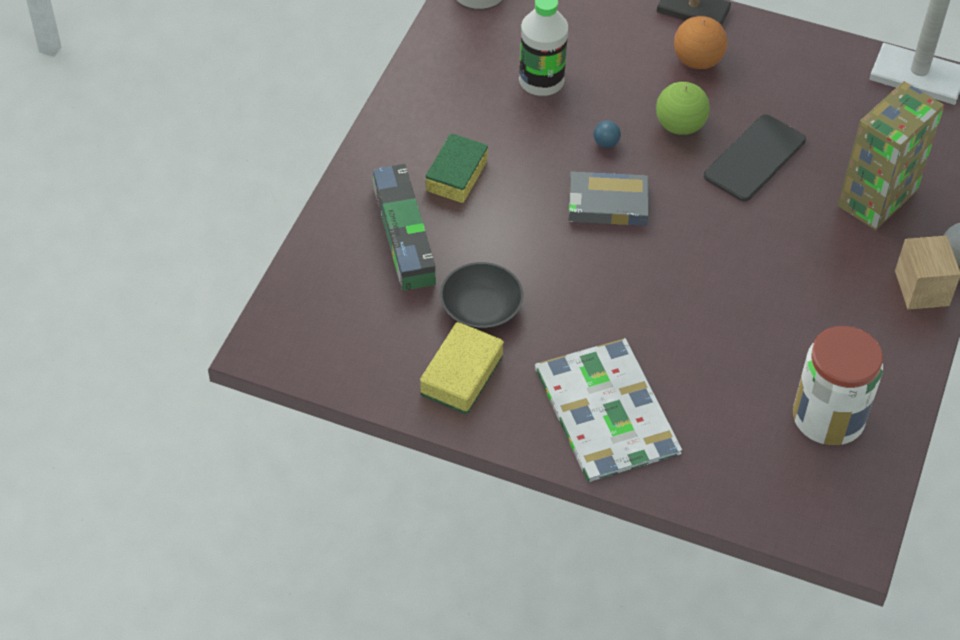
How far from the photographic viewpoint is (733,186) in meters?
2.437

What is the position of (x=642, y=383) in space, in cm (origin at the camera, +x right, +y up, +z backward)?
(20.1, -7.8, -223.6)

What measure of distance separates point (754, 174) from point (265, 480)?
1.145 m

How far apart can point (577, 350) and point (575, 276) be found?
0.119 metres

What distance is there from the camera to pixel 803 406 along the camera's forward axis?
2.170m

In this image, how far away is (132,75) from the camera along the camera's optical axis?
12.369 ft

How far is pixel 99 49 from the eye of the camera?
3815 millimetres

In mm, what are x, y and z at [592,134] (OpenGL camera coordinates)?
(156, 257, -2502)

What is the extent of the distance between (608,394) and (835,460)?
285 millimetres

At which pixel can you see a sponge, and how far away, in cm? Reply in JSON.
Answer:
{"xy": [456, 167], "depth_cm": 241.8}

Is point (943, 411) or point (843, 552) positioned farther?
point (943, 411)

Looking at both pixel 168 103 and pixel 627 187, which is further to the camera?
pixel 168 103

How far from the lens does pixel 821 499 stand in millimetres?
2149

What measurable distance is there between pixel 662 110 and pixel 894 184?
332mm

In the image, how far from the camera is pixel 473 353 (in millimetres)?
2229

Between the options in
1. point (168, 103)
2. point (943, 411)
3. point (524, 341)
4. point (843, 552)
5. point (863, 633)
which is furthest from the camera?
point (168, 103)

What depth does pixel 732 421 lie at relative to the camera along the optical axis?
2215 mm

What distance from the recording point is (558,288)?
2.337 meters
